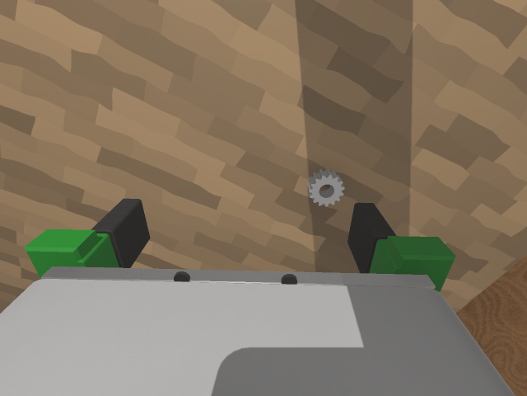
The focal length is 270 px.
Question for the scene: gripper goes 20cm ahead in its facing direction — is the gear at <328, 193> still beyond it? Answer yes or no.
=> no
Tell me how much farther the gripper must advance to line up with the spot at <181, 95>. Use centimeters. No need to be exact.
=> I'd say 8cm.
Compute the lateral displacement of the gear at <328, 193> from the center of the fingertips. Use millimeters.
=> Something like 56mm to the right.
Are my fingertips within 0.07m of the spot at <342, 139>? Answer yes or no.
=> no
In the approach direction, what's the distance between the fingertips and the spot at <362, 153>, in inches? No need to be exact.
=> 3in more.
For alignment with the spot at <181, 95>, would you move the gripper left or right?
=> For the spot at <181, 95>, it's left.
